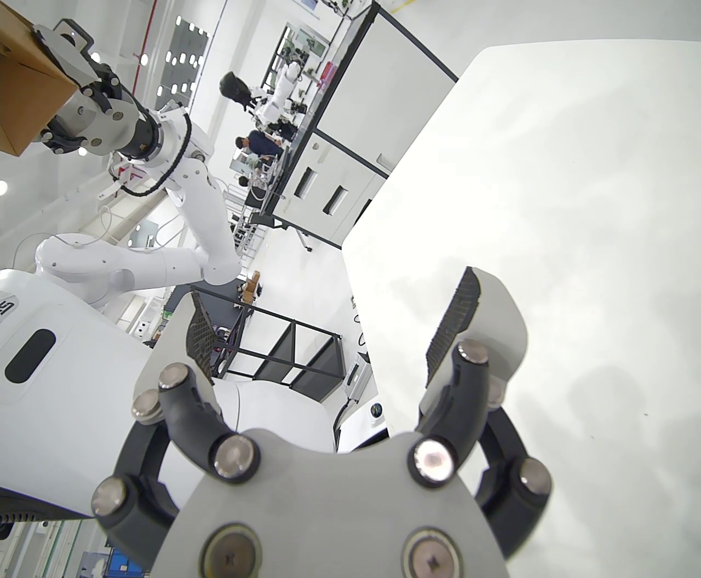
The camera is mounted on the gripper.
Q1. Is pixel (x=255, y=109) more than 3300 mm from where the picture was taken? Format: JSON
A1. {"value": false}

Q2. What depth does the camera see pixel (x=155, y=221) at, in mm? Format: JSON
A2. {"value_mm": 5659}

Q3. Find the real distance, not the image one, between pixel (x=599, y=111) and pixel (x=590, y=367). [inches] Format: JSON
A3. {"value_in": 12.2}

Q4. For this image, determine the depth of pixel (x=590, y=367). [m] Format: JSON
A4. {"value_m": 0.226}

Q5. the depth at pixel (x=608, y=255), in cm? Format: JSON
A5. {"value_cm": 24.6}

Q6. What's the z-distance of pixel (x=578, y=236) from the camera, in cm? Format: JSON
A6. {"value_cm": 27.8}

